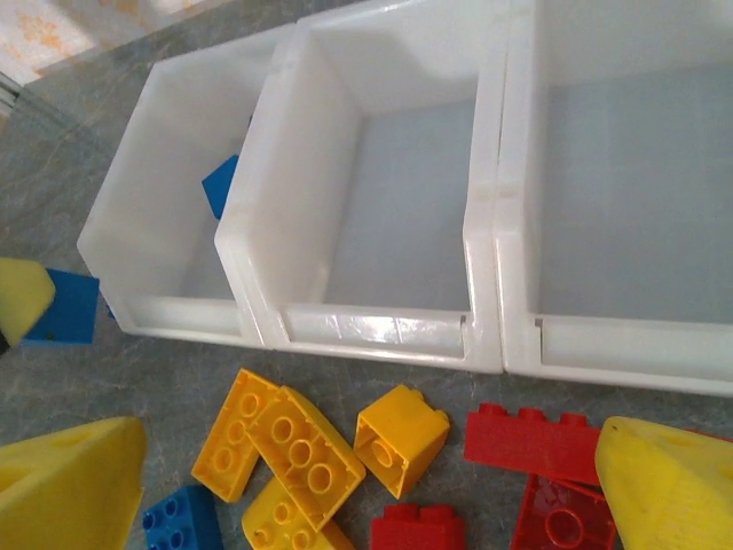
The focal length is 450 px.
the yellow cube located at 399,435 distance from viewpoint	20 centimetres
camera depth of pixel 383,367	24 centimetres
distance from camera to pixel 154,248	30 centimetres
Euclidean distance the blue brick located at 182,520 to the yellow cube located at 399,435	13 centimetres
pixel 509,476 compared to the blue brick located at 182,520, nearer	Pixel 509,476
